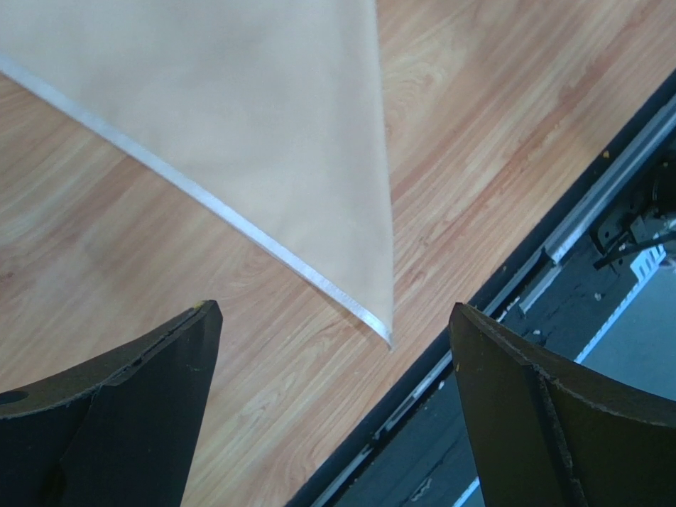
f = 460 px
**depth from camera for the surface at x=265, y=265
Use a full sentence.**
The surface at x=265, y=265 appears at a camera distance of 32.4 centimetres.

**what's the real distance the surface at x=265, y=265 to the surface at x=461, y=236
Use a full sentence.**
Between the surface at x=265, y=265 and the surface at x=461, y=236, the distance is 16.8 centimetres.

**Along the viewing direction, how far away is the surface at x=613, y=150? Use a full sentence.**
The image puts the surface at x=613, y=150 at a depth of 43.9 centimetres.

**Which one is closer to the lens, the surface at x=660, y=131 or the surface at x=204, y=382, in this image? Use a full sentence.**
Of the surface at x=204, y=382 and the surface at x=660, y=131, the one nearer the lens is the surface at x=204, y=382.

